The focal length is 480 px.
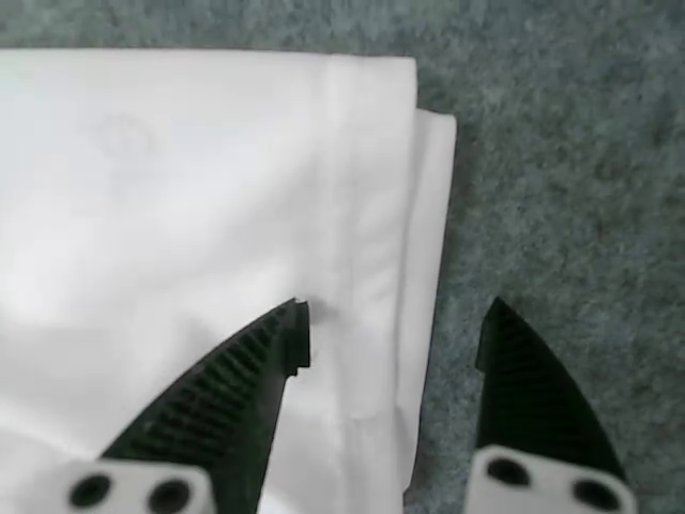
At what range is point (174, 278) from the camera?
0.404 ft

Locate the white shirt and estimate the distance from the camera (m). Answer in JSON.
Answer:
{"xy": [194, 193], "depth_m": 0.116}

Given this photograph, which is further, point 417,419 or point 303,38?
point 417,419

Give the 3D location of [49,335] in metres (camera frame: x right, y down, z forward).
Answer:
(-0.077, 0.023, 0.130)

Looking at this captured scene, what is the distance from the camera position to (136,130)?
0.375ft

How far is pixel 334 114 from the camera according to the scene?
108 millimetres

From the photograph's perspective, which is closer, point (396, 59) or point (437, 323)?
point (396, 59)

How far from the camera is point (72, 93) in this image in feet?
0.372

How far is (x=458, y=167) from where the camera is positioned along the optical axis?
0.373ft

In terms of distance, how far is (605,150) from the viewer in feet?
0.362

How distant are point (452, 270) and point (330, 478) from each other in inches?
2.64

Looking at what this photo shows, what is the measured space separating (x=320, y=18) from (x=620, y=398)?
0.396 feet

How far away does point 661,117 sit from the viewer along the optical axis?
108 millimetres

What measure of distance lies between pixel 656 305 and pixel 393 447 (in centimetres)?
7.5

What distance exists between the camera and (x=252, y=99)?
0.110 meters

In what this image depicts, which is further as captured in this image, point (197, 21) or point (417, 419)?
point (417, 419)

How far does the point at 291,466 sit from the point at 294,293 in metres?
0.051

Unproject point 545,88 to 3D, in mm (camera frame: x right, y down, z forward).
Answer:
(46, -36, 108)
